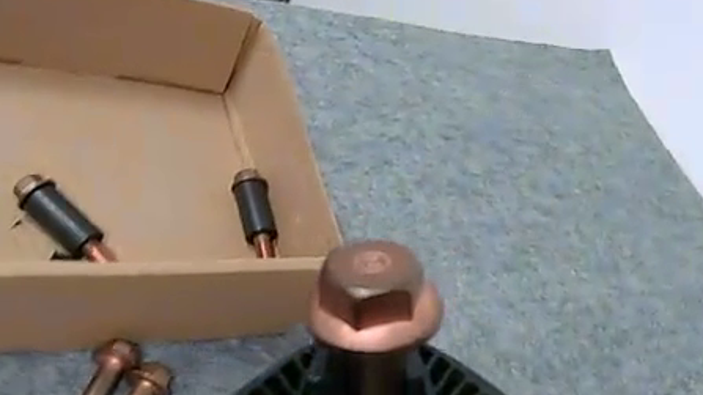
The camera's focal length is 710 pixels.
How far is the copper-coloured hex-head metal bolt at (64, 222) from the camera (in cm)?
33.6
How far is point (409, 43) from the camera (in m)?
0.66
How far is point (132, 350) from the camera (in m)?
0.34
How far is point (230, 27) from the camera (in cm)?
43.4
